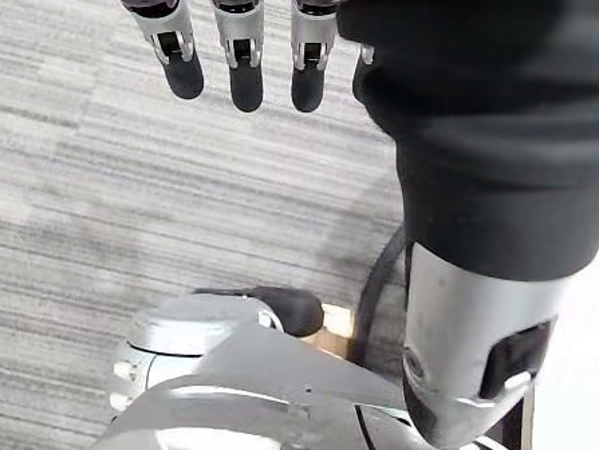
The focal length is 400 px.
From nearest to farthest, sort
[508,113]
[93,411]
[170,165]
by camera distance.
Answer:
[508,113] → [93,411] → [170,165]

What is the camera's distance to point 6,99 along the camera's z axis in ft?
1.919

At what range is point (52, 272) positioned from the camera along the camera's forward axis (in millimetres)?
547

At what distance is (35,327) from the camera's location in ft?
1.745

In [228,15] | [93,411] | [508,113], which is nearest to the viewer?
[508,113]

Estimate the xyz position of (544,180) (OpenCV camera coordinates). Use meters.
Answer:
(0.033, -0.006, 0.056)

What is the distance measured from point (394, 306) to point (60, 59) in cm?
62.7

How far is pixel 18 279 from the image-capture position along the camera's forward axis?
1.772 feet

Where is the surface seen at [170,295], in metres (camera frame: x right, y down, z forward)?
(-0.177, 0.096, 0.557)

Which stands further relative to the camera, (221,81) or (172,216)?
(221,81)

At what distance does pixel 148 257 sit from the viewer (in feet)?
1.852

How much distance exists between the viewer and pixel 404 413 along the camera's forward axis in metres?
0.175

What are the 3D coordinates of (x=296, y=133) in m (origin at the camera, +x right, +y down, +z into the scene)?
(-0.005, -0.146, 0.635)

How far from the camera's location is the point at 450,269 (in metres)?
0.072

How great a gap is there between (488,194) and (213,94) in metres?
0.625

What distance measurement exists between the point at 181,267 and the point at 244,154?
192 millimetres

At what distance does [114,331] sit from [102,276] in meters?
0.076

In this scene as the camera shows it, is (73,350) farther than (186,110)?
No

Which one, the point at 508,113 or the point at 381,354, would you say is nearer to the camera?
the point at 508,113

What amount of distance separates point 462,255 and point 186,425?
0.367 feet

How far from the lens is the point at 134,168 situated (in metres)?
0.587

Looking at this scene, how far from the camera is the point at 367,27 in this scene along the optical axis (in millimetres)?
59

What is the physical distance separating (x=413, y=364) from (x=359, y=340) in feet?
1.655
